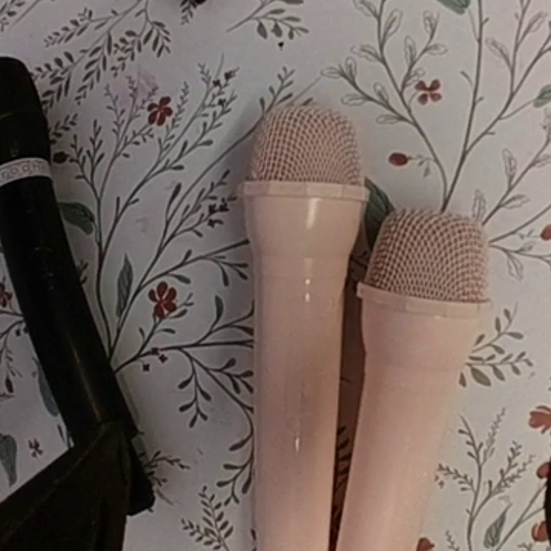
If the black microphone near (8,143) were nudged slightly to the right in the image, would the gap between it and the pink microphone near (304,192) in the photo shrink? yes
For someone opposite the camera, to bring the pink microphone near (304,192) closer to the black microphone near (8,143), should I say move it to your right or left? right
